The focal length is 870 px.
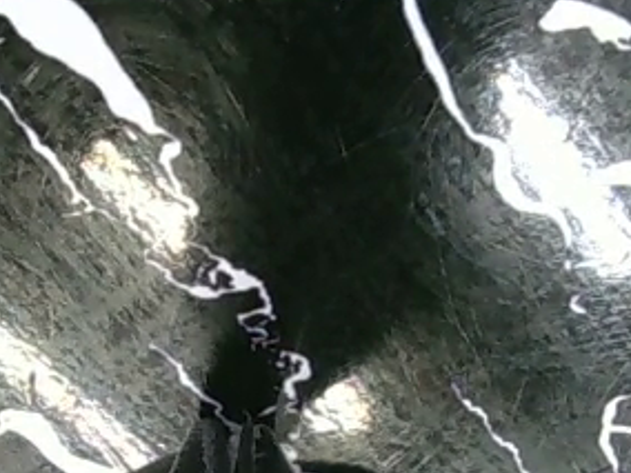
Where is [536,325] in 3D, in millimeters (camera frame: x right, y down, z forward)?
(33, 14, 133)

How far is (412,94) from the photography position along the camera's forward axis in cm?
11.6

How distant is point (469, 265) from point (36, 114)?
6.5cm

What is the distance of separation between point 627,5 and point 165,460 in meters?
0.101

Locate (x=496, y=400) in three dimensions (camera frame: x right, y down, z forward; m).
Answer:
(0.029, 0.026, 0.140)

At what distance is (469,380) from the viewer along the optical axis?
0.453 feet

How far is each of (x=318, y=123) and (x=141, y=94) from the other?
24 millimetres

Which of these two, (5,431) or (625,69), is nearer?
(625,69)

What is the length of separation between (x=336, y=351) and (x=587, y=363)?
0.038m

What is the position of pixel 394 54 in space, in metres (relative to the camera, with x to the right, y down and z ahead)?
(0.010, -0.023, 0.114)

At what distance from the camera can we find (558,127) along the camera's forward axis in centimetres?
11.8

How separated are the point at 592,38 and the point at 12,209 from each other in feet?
0.270

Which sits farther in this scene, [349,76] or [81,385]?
[81,385]

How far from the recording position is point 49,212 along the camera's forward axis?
0.127 meters

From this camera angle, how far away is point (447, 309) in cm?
13.2

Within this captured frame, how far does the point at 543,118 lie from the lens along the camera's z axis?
11.7 centimetres

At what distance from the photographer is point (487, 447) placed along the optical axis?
14.5 centimetres

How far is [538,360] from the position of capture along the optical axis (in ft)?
0.446

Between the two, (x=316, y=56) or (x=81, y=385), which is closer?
(x=316, y=56)

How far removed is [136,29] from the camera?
11.3 cm

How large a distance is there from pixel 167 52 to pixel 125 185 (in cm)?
2.1
